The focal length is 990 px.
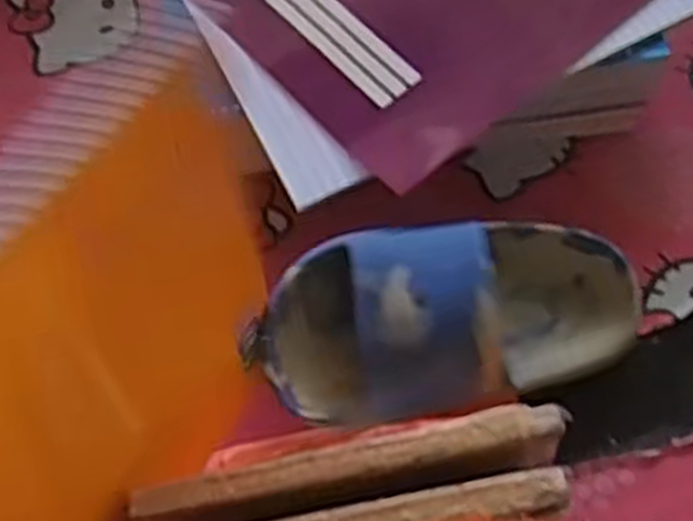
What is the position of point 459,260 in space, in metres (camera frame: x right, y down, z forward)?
(0.049, 0.000, 0.428)

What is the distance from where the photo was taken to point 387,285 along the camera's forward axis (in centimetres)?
43.1

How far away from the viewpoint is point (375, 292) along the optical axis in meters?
0.430

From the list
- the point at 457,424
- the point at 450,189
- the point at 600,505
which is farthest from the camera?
the point at 450,189

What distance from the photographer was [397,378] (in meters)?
0.427

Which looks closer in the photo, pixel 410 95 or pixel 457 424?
pixel 457 424

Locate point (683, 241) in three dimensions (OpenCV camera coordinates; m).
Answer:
(0.173, -0.010, 0.504)

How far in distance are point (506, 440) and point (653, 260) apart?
183mm

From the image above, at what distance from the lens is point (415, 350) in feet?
1.383

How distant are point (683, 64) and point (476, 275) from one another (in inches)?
8.57

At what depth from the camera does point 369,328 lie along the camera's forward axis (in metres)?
0.426

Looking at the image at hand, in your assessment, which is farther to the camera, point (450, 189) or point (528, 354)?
point (450, 189)

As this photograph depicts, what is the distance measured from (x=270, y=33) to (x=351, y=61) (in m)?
0.045

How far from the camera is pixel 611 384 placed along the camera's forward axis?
0.477 m

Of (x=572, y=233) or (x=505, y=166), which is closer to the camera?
(x=572, y=233)

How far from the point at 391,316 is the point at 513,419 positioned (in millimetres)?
81

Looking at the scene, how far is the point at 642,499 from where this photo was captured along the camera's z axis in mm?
455

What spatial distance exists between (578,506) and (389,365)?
0.372 ft

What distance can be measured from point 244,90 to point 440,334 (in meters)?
0.156

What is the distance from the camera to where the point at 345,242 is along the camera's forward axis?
17.48 inches

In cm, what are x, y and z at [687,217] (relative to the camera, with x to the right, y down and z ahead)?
(17.8, -2.2, 51.0)

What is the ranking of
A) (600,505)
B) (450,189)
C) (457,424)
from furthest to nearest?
1. (450,189)
2. (600,505)
3. (457,424)

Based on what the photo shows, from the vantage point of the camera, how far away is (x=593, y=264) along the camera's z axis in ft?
1.575
